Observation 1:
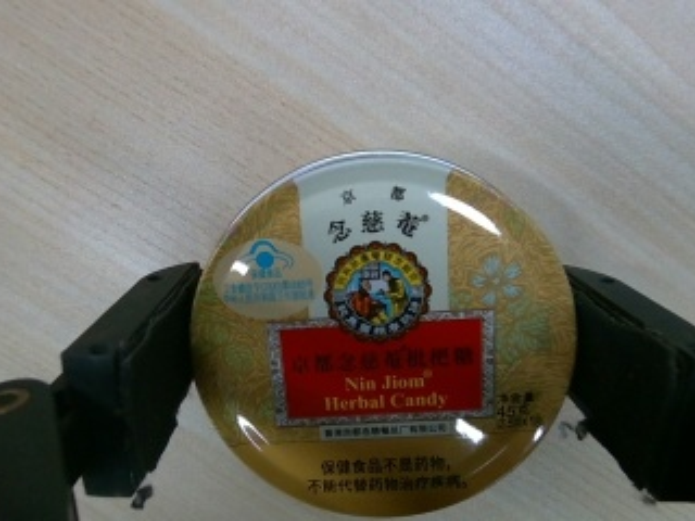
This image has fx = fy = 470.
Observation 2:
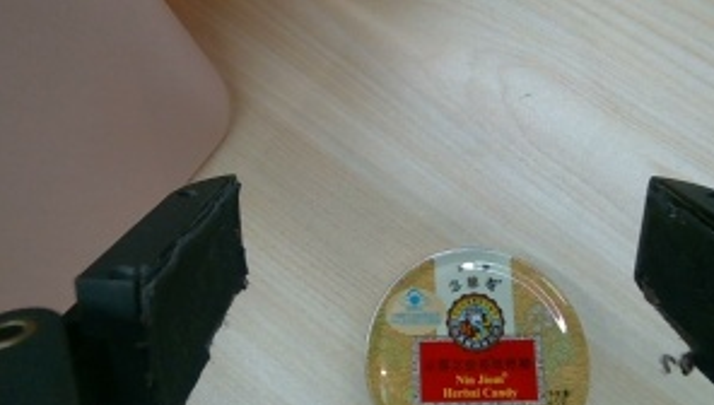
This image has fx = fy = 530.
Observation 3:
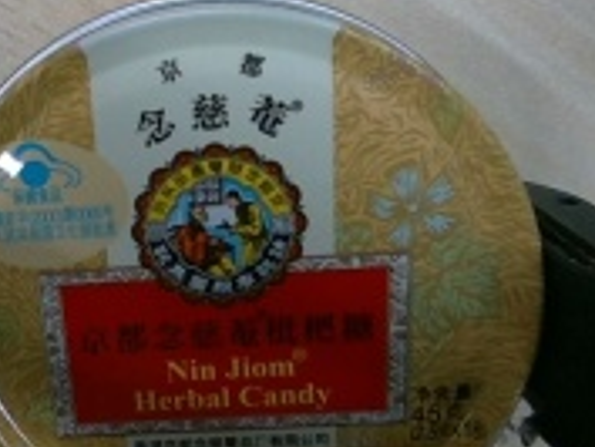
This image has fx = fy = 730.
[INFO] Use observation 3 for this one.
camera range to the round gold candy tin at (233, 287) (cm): 7.0
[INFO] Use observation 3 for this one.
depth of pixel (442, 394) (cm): 7.8
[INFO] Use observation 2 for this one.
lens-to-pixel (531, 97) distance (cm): 20.2
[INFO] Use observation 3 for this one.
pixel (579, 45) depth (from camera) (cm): 10.3
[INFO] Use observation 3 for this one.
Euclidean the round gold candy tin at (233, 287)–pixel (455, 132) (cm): 2.5
